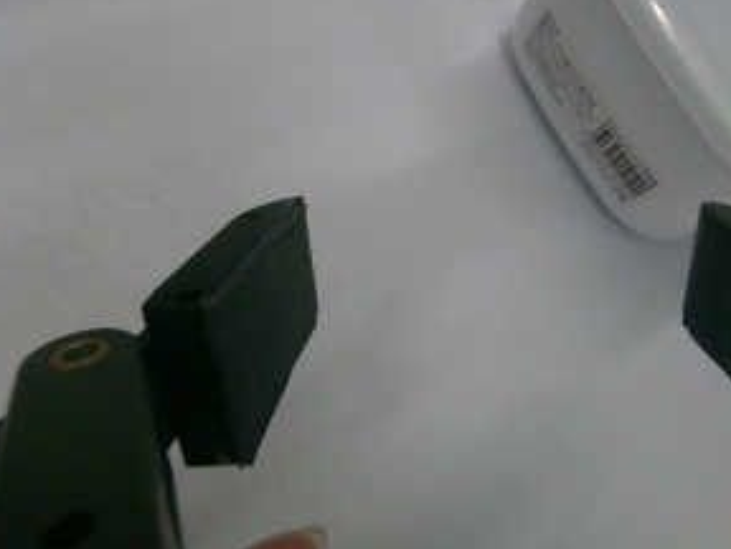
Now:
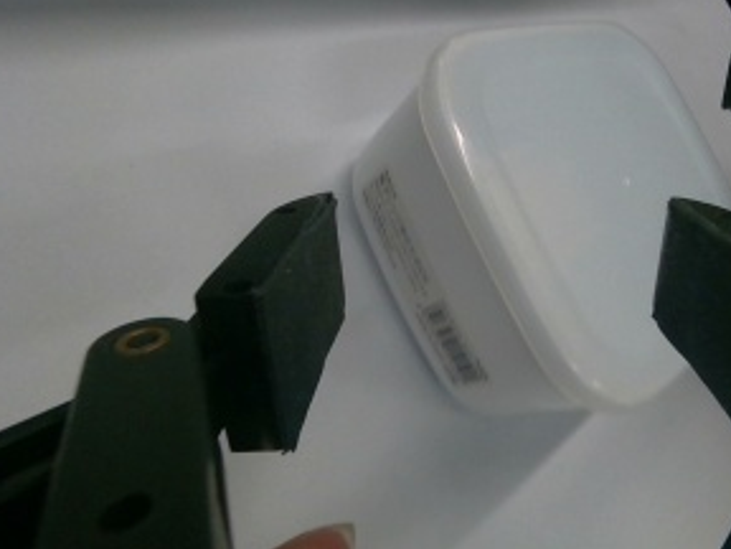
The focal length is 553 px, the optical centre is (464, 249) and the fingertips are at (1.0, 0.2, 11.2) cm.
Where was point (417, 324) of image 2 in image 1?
[582, 151]
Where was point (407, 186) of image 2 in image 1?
[569, 16]
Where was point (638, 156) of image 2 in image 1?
out of view
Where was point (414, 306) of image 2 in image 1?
[580, 134]
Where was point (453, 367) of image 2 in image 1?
[620, 185]
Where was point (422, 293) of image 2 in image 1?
[589, 119]
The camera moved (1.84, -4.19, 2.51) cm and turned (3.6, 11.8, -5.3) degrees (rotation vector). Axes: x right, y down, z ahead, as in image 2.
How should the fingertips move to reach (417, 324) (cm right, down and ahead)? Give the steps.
Same point in image 1: (582, 151)
Lens distortion: small
Corrected for the turn = (582, 151) rotated by (-3.6, -11.8, 5.3) degrees = (473, 194)
Shift in y = 194 - 324 = -130 px
Pixels from centre = 194 - 249 = -55 px
Depth = (focal length × move down - pixels from centre × move ahead) / shift = (553 × (-4.19) - (-55) × 2.51) / (-130) = (-2317.07 - (-138.05)) / (-130) = -2179.02 / (-130) = 16.8 cm
Right of the camera = (x - centre x) × depth / focal length = (417 - 464) × 16.8 / 553 = -1.4 cm
Down from the camera = (y - centre y) × depth / focal length = (324 - 249) × 16.8 / 553 = 2.3 cm
Offset = (right, down, depth) - fingertips = (-1.4, 2.3, 16.8) - (1.0, 0.2, 11.2) = (-2.4, 2.1, 5.6) cm
Would closing now pinch that exact spot? no
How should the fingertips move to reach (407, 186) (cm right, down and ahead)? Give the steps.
Same point in image 1: (569, 16)
Lens distortion: small
Corrected for the turn = (569, 16) rotated by (-3.6, -11.8, 5.3) degrees = (471, 65)
Shift in y = 65 - 186 = -121 px
Pixels from centre = 65 - 249 = -184 px
Depth = (focal length × move down - pixels from centre × move ahead) / shift = (553 × (-4.19) - (-184) × 2.51) / (-121) = (-2317.07 - (-461.84)) / (-121) = -1855.23 / (-121) = 15.3 cm
Right of the camera = (x - centre x) × depth / focal length = (407 - 464) × 15.3 / 553 = -1.6 cm
Down from the camera = (y - centre y) × depth / focal length = (186 - 249) × 15.3 / 553 = -1.7 cm
Offset = (right, down, depth) - fingertips = (-1.6, -1.7, 15.3) - (1.0, 0.2, 11.2) = (-2.6, -1.9, 4.1) cm
Would closing now pinch that exact spot? no
